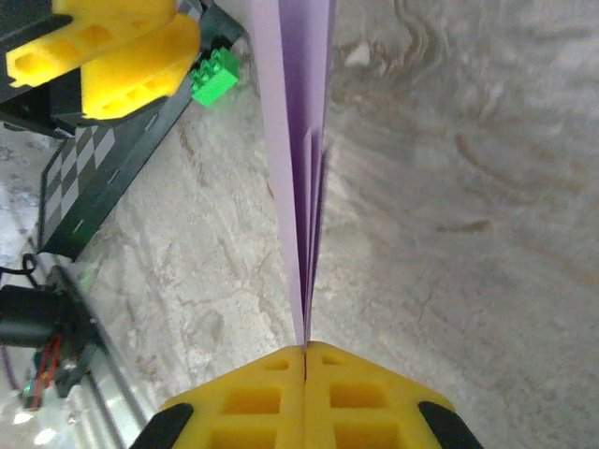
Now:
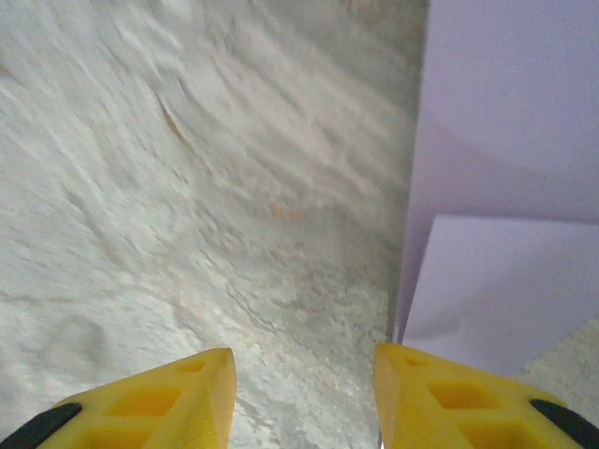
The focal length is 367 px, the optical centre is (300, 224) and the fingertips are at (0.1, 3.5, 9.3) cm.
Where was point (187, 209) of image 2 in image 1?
[273, 237]
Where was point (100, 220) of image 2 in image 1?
[231, 251]
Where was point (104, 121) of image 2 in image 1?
[240, 198]
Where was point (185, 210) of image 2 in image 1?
[272, 238]
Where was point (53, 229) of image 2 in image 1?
[209, 260]
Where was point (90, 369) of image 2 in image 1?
[211, 343]
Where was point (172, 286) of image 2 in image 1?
[260, 285]
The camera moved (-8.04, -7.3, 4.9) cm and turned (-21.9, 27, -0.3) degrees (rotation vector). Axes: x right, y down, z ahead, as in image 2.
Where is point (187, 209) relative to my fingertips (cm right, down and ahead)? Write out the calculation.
Match in image 1: (273, 237)
Lens distortion: small
Corrected for the turn = (273, 237) rotated by (21.9, -27, 0.3) degrees = (66, 77)
Shift in y = 77 - 209 = -132 px
Pixels from centre = 77 - 224 = -147 px
Depth = (focal length * move down - pixels from centre * move ahead) / shift = (367 * (-7.3) - (-147) * 4.9) / (-132) = (-2679.1 - (-720.3)) / (-132) = -1958.8 / (-132) = 14.8 cm
Right of the camera = (x - centre x) * depth / focal length = (187 - 300) * 14.8 / 367 = -4.6 cm
Down from the camera = (y - centre y) * depth / focal length = (209 - 224) * 14.8 / 367 = -0.6 cm
From the fingertips = (right, down, depth) - fingertips = (-4.6, -0.6, 14.8) - (0.1, 3.5, 9.3) = (-4.7, -4.1, 5.5) cm
Is that point where the fingertips would close? no
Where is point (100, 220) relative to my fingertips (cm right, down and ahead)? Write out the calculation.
Match in image 1: (231, 251)
Lens distortion: small
Corrected for the turn = (231, 251) rotated by (21.9, -27, 0.3) degrees = (4, 91)
Shift in y = 91 - 220 = -129 px
Pixels from centre = 91 - 224 = -133 px
Depth = (focal length * move down - pixels from centre * move ahead) / shift = (367 * (-7.3) - (-133) * 4.9) / (-129) = (-2679.1 - (-651.7)) / (-129) = -2027.4 / (-129) = 15.7 cm
Right of the camera = (x - centre x) * depth / focal length = (100 - 300) * 15.7 / 367 = -8.6 cm
Down from the camera = (y - centre y) * depth / focal length = (220 - 224) * 15.7 / 367 = -0.2 cm
From the fingertips = (right, down, depth) - fingertips = (-8.6, -0.2, 15.7) - (0.1, 3.5, 9.3) = (-8.7, -3.7, 6.4) cm
Is that point where the fingertips would close? no
